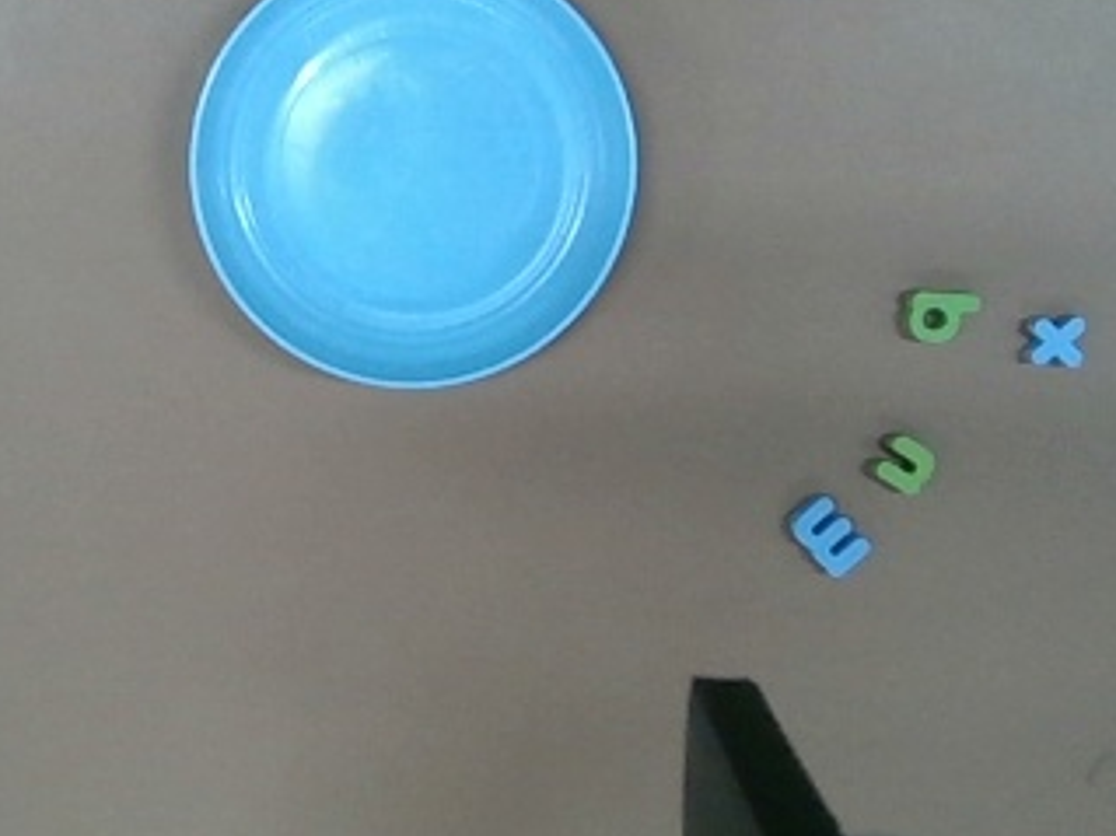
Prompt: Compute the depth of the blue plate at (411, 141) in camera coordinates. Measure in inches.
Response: 25 in.

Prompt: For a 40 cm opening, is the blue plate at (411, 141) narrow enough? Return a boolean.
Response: True

